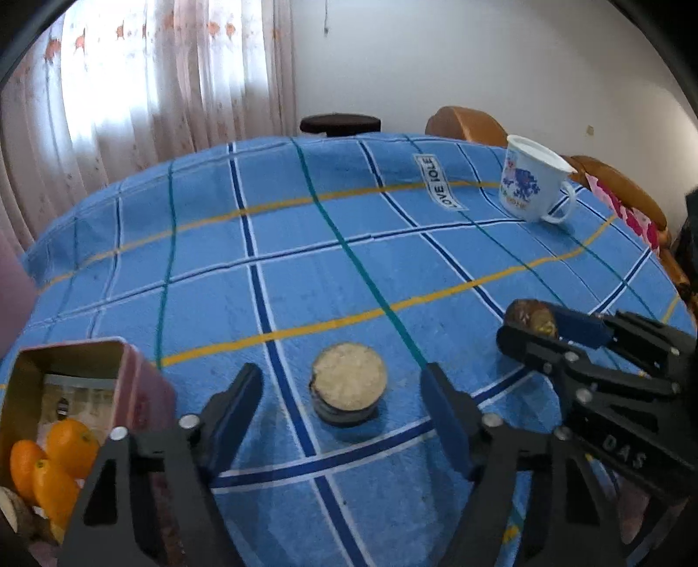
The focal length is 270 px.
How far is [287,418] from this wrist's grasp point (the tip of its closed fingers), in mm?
38

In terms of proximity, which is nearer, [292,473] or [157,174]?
[292,473]

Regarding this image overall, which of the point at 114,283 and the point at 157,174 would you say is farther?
the point at 157,174

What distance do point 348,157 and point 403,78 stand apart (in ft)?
7.19

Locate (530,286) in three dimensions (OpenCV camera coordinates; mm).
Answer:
(162, -10, 187)

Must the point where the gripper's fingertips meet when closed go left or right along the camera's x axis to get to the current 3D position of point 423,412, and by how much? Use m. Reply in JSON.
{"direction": "right", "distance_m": 0.043}

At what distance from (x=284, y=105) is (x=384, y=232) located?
2.18 meters

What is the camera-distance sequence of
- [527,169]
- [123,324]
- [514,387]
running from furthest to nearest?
1. [527,169]
2. [123,324]
3. [514,387]

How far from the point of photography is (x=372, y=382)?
0.11 meters

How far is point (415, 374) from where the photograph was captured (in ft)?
0.46

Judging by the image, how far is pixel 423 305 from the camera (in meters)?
0.17

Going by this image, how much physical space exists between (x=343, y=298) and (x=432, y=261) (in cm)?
8.3

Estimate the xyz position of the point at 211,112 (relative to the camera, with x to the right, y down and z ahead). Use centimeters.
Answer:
(-70.9, -101.5, 106.4)

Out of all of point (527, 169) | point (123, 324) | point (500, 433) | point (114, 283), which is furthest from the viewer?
point (527, 169)

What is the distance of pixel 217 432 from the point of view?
6.9cm

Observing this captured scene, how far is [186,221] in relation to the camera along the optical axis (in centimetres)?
24.0

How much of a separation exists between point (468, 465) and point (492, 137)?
4.471ft

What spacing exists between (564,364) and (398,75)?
2.44m

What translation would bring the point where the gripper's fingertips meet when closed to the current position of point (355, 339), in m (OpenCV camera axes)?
(0.008, -0.011, 0.026)

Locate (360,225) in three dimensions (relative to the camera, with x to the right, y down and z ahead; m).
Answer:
(0.018, -0.067, 0.240)

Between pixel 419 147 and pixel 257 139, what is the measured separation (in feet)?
0.67

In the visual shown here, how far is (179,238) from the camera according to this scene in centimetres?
22.8

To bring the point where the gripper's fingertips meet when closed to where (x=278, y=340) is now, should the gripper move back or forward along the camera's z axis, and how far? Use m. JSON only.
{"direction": "forward", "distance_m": 0.023}

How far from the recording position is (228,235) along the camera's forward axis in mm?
229

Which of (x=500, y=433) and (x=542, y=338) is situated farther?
(x=542, y=338)

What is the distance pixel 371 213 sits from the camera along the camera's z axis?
255 millimetres

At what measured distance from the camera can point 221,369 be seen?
0.14 metres
